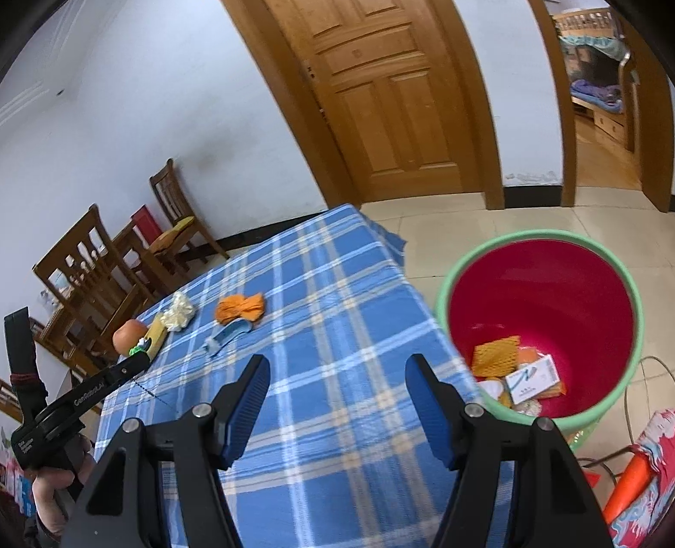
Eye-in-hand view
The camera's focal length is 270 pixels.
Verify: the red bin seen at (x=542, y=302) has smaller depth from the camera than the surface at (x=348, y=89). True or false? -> true
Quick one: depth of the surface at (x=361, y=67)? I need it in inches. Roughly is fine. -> 43 in
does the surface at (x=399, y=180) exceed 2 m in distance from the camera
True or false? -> false
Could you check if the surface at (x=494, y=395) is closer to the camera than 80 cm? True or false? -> true
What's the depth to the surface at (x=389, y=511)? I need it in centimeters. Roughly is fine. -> 11 cm
